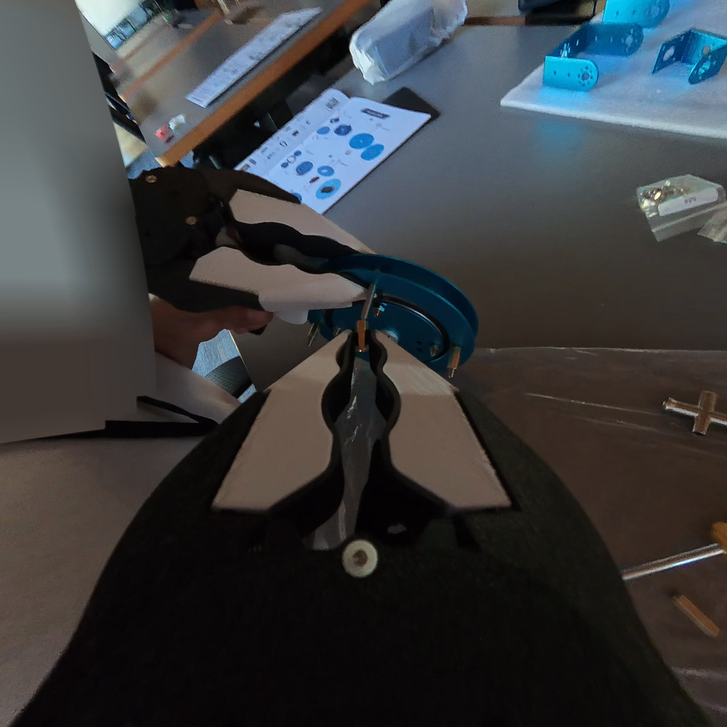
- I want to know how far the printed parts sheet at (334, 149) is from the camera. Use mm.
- Approx. 471 millimeters
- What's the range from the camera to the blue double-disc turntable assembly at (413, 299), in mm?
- Approx. 167 millimeters
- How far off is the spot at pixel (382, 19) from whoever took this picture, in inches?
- Approx. 19.1 inches
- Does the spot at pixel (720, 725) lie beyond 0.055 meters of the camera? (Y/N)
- Y
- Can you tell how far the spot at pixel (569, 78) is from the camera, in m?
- Approx. 0.322 meters
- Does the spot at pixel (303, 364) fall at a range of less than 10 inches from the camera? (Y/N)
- Y
